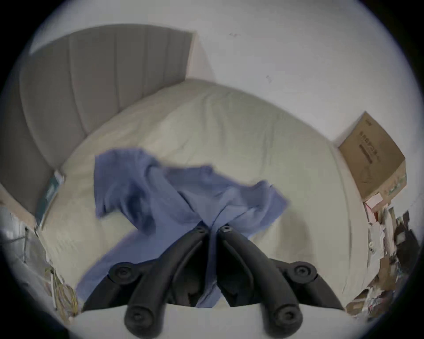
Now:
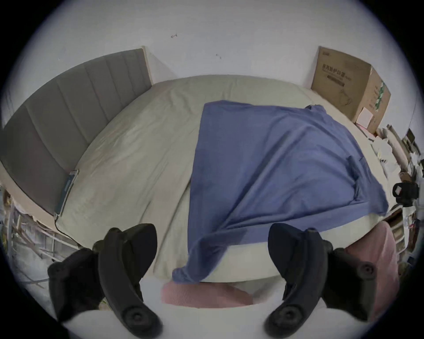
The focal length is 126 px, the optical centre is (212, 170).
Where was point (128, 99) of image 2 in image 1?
[153, 87]
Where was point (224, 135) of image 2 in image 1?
[260, 222]
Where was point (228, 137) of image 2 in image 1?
[264, 227]
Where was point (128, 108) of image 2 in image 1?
[149, 100]
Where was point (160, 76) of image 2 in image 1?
[198, 72]
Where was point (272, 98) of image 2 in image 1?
[311, 163]
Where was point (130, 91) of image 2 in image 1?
[159, 78]
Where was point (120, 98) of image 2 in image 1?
[145, 83]
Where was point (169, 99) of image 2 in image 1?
[202, 115]
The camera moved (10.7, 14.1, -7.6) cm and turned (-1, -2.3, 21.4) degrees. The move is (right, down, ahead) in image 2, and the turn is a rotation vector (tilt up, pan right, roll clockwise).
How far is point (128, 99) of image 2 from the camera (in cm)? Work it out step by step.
Same point in image 1: (153, 87)
Lens distortion: too large to triangulate
Depth by eye ≈ 55.9 cm
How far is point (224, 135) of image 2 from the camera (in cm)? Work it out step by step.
Same point in image 1: (260, 222)
Lens distortion: too large to triangulate
Depth by eye ≈ 29.7 cm
